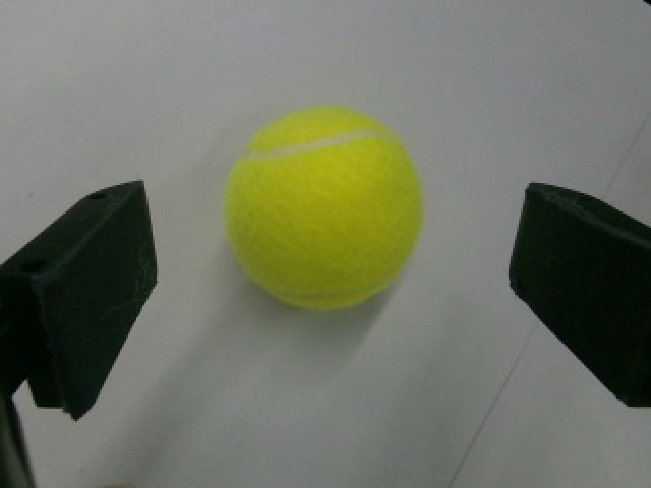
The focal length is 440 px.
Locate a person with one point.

not in view

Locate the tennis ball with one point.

x=324, y=208

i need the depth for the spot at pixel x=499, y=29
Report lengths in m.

0.263 m

